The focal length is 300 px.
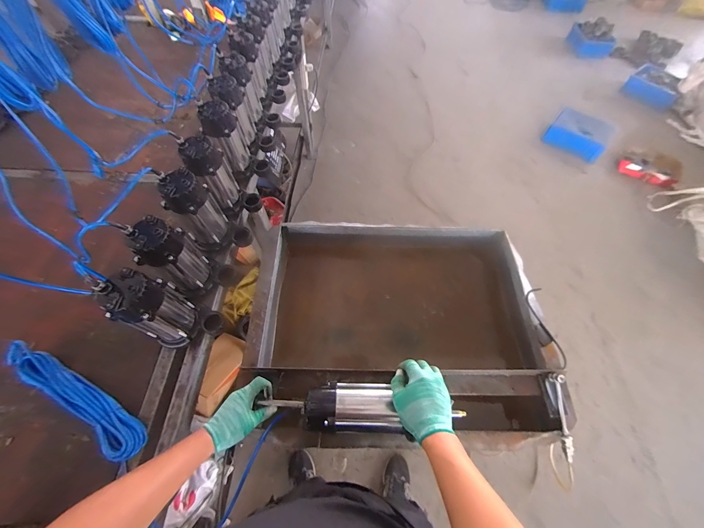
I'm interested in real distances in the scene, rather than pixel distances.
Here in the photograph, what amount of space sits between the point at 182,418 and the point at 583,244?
2242 mm

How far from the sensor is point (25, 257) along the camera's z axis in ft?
3.13

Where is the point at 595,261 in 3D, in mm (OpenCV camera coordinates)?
(1453, -15, 1766)

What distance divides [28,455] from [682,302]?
2.51m

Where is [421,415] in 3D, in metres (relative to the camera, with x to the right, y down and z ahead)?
(0.113, 0.245, 0.481)

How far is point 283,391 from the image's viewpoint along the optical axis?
0.67 m

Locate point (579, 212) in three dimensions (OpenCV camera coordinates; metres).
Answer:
(1.503, -0.339, 1.952)

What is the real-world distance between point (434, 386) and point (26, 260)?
4.253 feet

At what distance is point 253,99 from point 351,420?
3.394 feet

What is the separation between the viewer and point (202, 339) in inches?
28.55

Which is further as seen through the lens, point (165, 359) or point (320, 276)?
point (320, 276)

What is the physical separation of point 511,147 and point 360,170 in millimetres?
1126

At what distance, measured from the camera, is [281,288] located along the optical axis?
0.94 meters

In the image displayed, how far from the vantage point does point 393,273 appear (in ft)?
3.31

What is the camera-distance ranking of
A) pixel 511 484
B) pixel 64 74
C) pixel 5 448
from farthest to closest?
pixel 511 484 > pixel 64 74 > pixel 5 448

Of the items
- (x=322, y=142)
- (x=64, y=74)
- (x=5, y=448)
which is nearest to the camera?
(x=5, y=448)

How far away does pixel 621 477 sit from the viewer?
1.19m

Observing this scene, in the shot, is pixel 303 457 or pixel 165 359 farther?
pixel 303 457

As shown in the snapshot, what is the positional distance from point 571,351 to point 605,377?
193mm

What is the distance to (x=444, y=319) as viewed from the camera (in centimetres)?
95.6

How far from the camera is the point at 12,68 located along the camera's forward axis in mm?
626

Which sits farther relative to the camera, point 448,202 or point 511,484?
point 448,202

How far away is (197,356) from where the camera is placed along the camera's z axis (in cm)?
71.1
